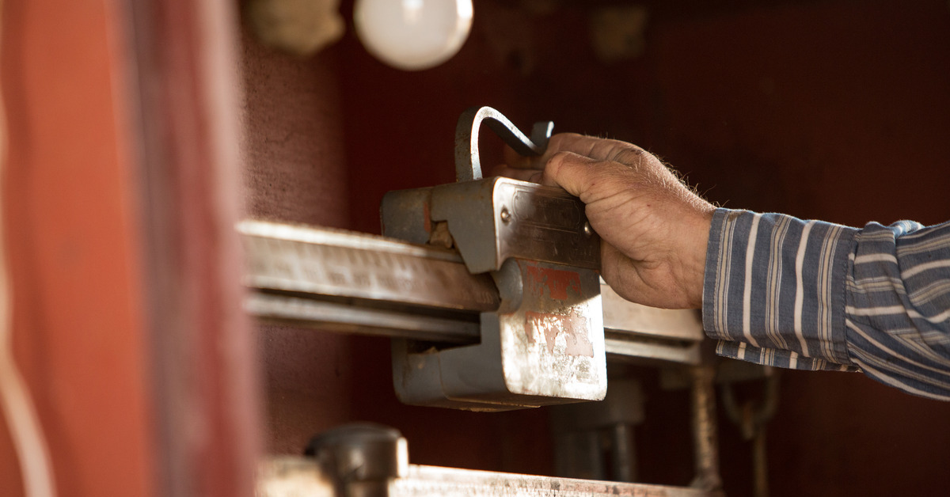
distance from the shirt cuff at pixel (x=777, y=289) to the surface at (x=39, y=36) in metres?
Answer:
0.514 meters
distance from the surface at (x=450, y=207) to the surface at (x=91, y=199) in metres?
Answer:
0.298 meters
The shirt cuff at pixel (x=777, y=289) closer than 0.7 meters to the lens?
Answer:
no
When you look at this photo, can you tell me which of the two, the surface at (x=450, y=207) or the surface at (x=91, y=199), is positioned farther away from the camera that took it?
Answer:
the surface at (x=450, y=207)
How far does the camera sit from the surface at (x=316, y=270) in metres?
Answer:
0.760 meters
